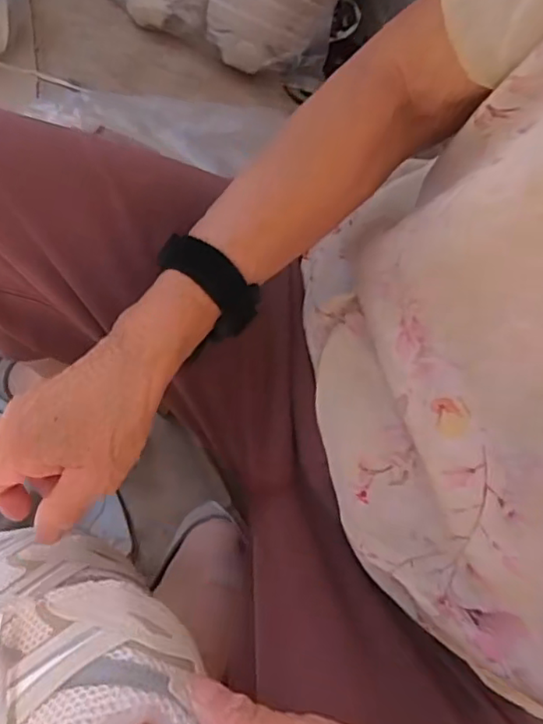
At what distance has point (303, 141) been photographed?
31.0 centimetres

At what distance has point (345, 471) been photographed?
37.2cm

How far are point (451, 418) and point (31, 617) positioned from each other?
235 mm

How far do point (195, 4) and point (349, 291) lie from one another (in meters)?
0.779

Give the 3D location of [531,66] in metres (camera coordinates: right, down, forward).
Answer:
(0.100, -0.120, 0.254)

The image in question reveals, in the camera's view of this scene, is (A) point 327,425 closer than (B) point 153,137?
Yes

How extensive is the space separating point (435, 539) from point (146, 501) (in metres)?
0.451

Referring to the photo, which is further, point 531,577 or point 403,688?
point 403,688

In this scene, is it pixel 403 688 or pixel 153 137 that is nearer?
pixel 403 688

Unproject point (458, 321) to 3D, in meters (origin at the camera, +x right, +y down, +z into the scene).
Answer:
(0.082, -0.021, 0.300)

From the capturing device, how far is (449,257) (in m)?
0.289

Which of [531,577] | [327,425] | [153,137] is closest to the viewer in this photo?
[531,577]

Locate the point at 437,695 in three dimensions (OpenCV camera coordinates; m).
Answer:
(0.090, 0.194, 0.402)

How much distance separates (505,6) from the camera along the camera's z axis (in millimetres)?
246

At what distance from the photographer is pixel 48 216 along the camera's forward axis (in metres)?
0.339

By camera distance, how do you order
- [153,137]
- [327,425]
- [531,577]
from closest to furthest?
[531,577]
[327,425]
[153,137]

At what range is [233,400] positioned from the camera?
404mm

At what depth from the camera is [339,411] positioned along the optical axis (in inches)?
14.93

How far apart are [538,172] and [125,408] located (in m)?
0.201

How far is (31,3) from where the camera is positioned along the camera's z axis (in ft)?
2.948

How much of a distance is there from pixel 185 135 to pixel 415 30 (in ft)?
2.023

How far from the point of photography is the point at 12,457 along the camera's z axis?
0.942ft

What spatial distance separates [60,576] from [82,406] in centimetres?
13.0
